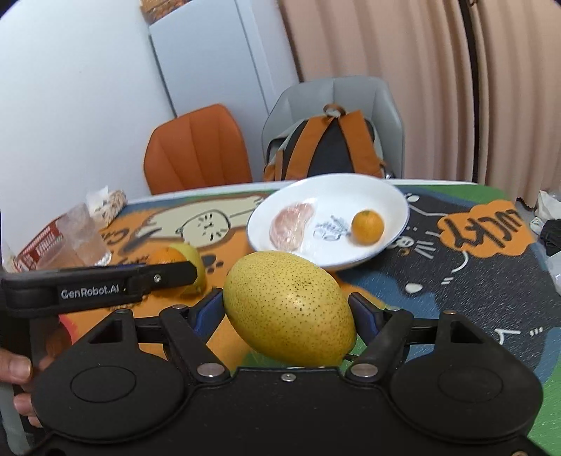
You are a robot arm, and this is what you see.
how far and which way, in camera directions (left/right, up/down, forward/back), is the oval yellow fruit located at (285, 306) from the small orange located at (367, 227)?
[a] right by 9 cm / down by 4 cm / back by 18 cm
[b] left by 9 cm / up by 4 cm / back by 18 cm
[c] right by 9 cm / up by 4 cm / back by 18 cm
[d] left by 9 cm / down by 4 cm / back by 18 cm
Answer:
[d] left by 9 cm / down by 4 cm / back by 18 cm
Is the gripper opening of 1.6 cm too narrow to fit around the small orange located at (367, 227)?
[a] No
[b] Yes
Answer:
[b] Yes
